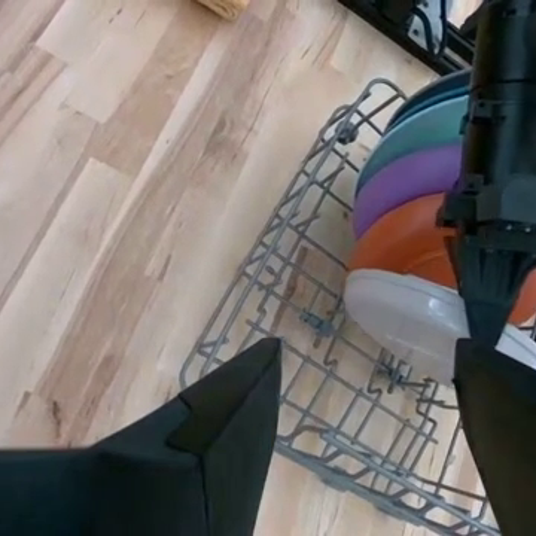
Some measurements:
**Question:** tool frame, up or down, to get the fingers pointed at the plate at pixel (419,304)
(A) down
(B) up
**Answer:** A

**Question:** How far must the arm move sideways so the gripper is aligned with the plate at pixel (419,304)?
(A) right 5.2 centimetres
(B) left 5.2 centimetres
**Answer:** A

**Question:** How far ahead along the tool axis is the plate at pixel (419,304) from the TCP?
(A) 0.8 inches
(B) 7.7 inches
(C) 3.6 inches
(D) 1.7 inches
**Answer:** B

